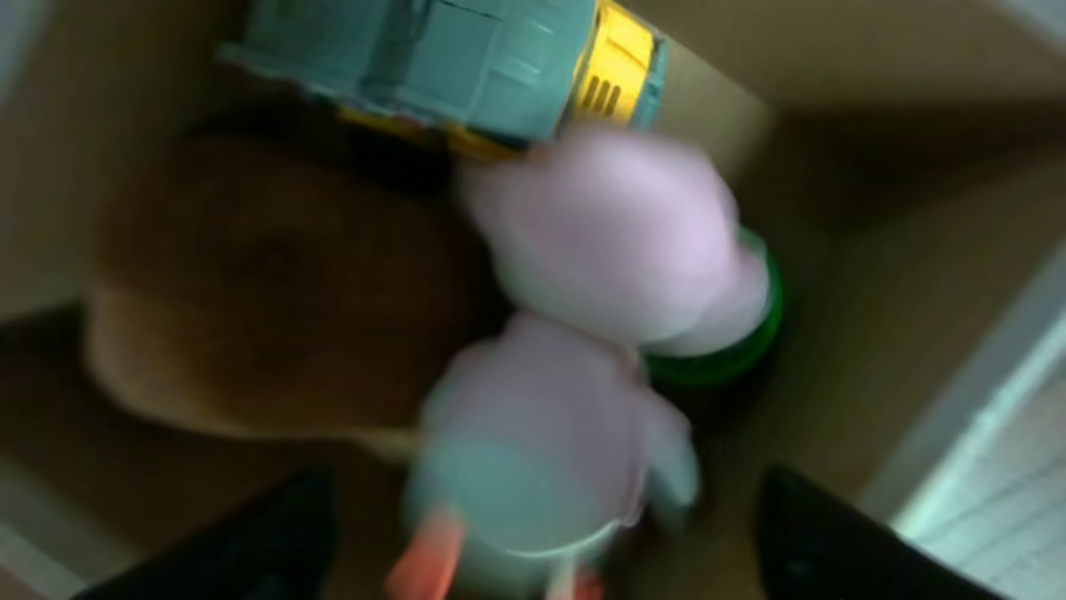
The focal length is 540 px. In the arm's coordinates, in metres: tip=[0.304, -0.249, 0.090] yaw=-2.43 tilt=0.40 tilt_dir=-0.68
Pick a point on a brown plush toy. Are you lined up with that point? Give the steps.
Brown plush toy: pixel (287, 290)
Where the gripper would land: (534, 474)
Gap right in the picture ≈ -0.058 m
Gap up in the picture ≈ 0.033 m
Picture right, in the arm's axes = (cos(yaw), sin(yaw)) = (cos(-2.43), sin(-2.43)) = (-0.757, -0.653)
Picture up, in the arm's axes = (-sin(yaw), cos(yaw)) = (0.653, -0.757)
Move = gap right × picture right + gap up × picture up = -0.058 × (-0.757, -0.653) + 0.033 × (0.653, -0.757) = (0.065, 0.013) m
Target = tip + move = (0.304, -0.249) + (0.065, 0.013) = (0.369, -0.236) m
Distance to move = √(0.065² + 0.013²) = 0.066 m
Lined up (within 0.02 m)? 0.066 ≥ 0.02, so no
